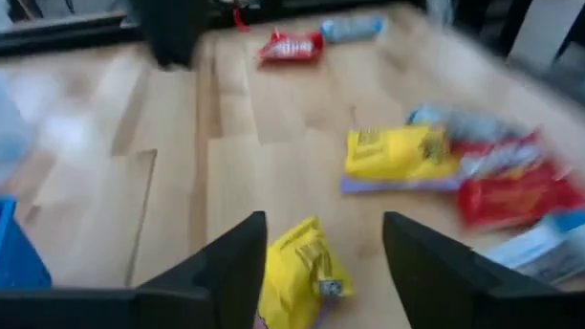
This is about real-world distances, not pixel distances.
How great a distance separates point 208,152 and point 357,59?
0.218 meters

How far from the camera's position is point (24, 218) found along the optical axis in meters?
0.222

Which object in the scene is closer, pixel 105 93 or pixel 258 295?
pixel 258 295

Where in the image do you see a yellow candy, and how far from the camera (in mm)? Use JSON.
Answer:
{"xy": [297, 276], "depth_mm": 149}

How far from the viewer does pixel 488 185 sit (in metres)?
0.197

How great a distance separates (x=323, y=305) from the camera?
159 millimetres

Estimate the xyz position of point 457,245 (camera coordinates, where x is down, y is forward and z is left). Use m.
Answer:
(0.021, 0.077, -0.042)

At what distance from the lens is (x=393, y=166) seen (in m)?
0.210

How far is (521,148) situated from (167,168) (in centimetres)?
25.9

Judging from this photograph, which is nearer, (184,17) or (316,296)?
(184,17)

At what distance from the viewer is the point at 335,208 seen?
0.208 meters

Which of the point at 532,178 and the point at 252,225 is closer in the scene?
the point at 252,225

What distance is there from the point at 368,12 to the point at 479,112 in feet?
0.959

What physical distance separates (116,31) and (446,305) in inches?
21.24

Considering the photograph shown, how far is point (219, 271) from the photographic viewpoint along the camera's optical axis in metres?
0.064

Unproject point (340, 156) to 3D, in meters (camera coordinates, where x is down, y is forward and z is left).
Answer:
(-0.006, 0.246, -0.038)

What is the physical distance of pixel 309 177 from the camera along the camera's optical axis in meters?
0.231

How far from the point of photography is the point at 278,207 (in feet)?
0.698
